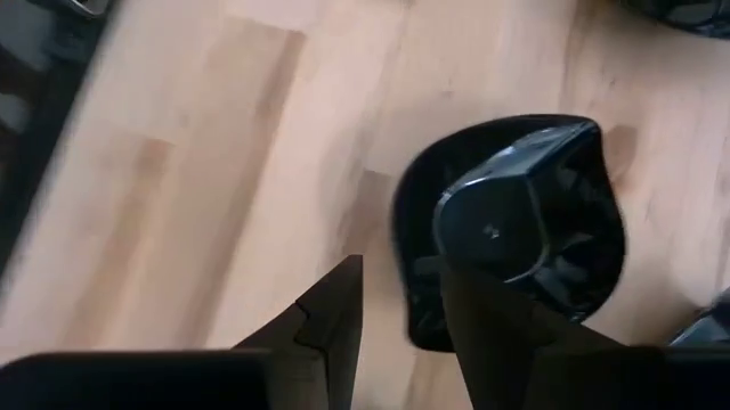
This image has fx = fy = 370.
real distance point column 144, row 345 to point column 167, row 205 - 62 millimeters.
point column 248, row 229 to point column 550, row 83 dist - 158 millimeters.
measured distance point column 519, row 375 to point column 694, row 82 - 193 millimeters.
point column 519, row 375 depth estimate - 62 millimeters.
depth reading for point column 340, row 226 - 167 millimeters.
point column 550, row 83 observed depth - 176 millimeters.
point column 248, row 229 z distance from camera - 167 millimeters.
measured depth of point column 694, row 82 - 176 millimeters.
